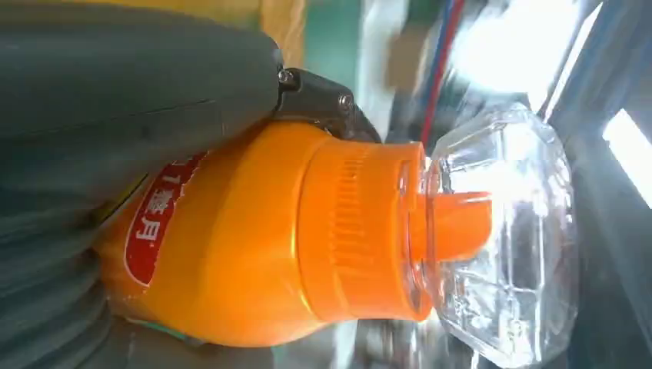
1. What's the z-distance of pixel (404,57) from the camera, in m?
The camera is 1.080m from pixel (404,57).
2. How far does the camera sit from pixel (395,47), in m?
Close to 1.074m.
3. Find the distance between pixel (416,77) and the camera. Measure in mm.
Around 1098mm.
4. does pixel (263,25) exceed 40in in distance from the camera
Nope.
